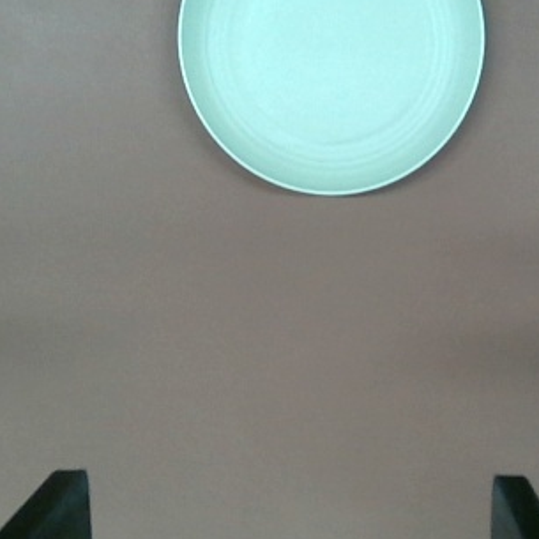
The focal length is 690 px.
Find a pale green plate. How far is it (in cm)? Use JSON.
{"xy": [331, 36], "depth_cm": 52.1}
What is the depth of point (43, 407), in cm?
58.9
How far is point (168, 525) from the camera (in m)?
0.61
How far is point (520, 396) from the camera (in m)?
0.58
